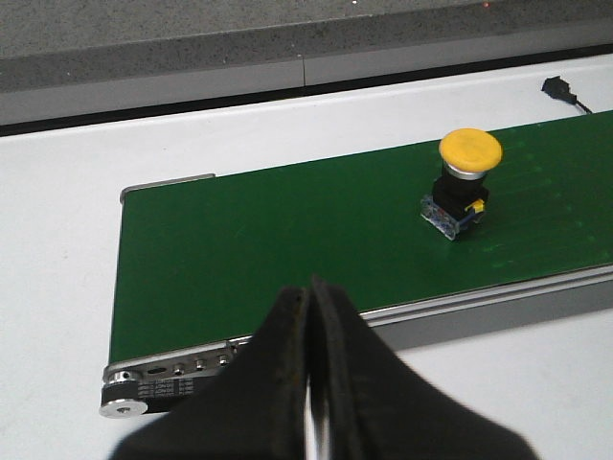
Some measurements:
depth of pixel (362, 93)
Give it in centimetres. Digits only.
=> 57.4
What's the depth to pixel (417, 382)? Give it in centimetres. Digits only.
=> 7.4
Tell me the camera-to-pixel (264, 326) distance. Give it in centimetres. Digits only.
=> 9.5
